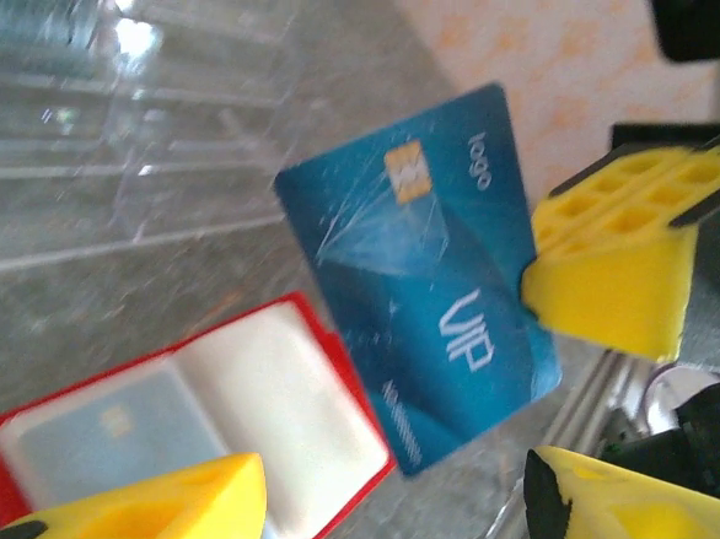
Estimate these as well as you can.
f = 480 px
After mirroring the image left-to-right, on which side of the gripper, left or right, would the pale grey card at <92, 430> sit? Right.
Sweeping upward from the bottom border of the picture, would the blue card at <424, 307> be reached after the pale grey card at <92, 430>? Yes.
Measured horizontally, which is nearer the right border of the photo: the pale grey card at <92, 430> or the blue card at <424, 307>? The blue card.
